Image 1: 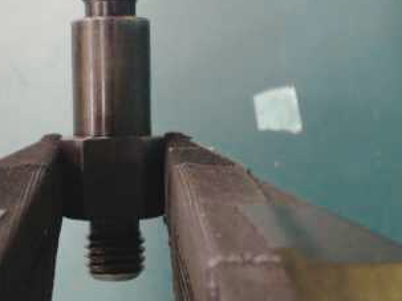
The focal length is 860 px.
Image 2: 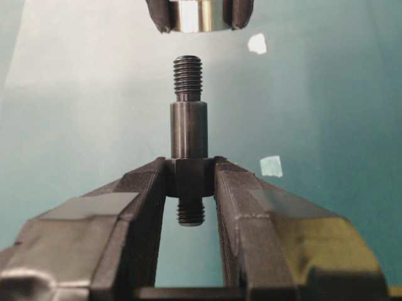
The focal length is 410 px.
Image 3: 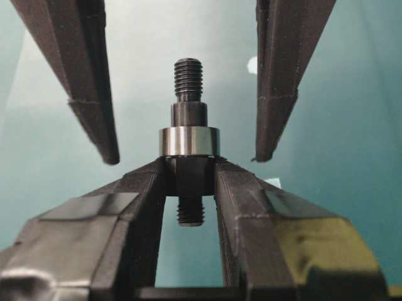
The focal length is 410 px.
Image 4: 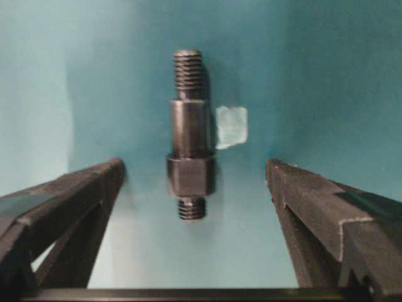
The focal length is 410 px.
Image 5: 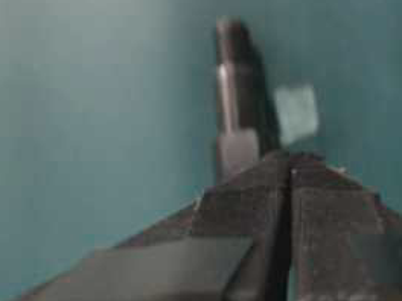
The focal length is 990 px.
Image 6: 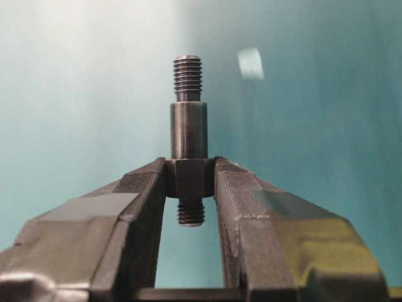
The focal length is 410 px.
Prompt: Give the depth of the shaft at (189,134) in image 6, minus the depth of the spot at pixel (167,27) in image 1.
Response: -8.8 centimetres.

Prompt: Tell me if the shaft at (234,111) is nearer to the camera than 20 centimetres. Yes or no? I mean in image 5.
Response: No.

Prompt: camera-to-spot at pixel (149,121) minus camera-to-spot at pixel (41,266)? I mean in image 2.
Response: Around 19.1 centimetres.

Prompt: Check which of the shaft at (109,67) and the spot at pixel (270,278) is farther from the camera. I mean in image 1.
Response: The shaft at (109,67).

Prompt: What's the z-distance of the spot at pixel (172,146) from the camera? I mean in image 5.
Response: Around 30.3 centimetres.

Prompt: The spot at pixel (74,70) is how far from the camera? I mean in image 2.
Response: Around 28.2 centimetres.

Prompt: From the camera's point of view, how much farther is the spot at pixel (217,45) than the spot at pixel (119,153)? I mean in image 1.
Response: Around 8.8 centimetres.

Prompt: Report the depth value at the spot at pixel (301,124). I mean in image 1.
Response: Around 23.1 centimetres.

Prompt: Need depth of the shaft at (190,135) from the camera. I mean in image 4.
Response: Around 14.8 centimetres.

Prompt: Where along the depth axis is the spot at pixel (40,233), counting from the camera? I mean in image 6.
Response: Around 7.6 centimetres.

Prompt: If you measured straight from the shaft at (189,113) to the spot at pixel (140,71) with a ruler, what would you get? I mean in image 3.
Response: Around 13.6 centimetres.

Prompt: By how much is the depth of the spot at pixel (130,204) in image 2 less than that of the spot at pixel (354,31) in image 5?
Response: 21.0 centimetres.

